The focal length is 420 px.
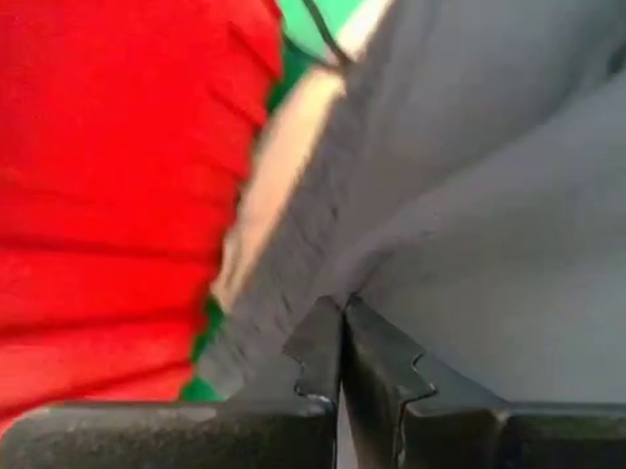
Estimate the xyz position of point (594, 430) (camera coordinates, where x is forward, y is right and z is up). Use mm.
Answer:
(35, 23, -16)

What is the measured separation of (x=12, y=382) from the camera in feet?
0.468

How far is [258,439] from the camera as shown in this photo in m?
0.035

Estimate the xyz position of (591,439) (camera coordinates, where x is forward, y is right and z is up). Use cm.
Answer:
(3.6, 2.3, -1.7)

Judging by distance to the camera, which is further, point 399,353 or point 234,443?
point 399,353

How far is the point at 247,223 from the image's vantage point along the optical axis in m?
0.242

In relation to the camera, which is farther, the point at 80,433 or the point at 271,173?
the point at 271,173

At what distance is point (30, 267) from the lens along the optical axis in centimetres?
14.0

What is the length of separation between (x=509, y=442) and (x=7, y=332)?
0.158m

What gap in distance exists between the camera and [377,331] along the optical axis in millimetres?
82

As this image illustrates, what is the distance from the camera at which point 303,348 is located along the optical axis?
0.073 m

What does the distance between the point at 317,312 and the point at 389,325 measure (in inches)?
0.62

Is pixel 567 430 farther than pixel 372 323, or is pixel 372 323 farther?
pixel 372 323

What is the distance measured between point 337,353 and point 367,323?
1.5 cm

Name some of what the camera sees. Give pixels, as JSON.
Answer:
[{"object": "dark grey garment", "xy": [399, 282]}]

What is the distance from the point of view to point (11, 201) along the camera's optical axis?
129 mm

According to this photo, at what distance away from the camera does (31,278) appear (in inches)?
5.55

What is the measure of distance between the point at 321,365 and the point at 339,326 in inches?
0.73
